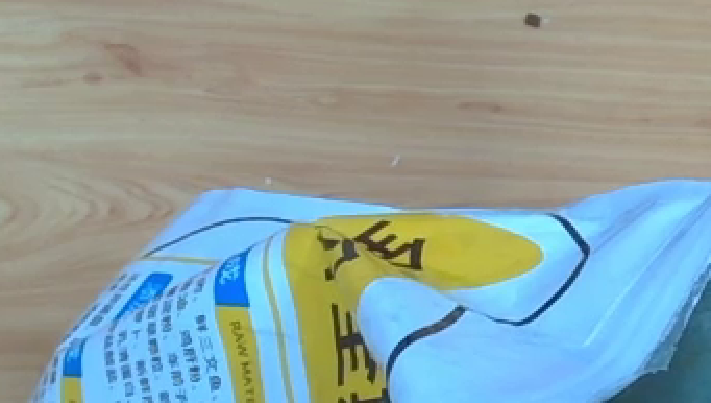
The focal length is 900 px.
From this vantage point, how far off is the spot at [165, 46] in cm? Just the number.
48.1

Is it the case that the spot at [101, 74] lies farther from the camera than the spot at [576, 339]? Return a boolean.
True

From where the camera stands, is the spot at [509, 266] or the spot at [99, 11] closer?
spot at [509, 266]

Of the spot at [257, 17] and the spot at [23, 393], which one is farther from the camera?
spot at [257, 17]

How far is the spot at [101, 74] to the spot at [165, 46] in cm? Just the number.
3.5

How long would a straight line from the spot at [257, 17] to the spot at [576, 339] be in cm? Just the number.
38.5

